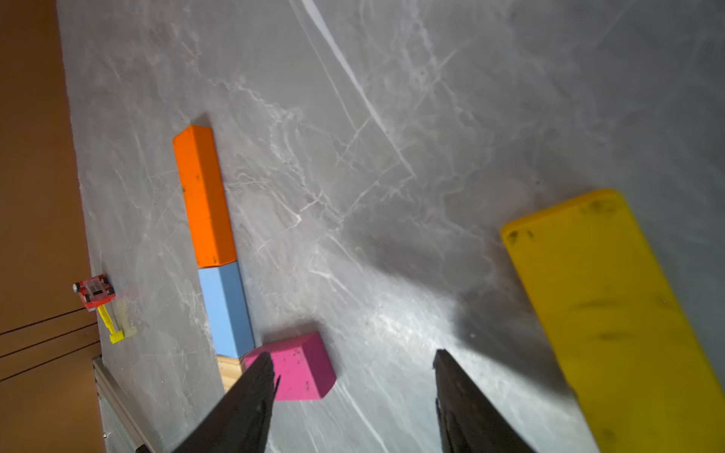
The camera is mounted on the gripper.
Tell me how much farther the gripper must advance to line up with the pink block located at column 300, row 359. ~29 millimeters
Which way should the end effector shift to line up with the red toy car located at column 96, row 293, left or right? left
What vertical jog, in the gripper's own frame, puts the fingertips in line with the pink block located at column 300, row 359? down by 37 millimeters
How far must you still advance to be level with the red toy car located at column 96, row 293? ~197 millimeters
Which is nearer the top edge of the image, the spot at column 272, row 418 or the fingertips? the fingertips
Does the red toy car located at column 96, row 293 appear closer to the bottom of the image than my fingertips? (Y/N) N
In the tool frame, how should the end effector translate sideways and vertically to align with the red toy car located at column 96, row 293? left by 347 millimeters, then down by 145 millimeters
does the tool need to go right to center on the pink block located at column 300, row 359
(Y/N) N
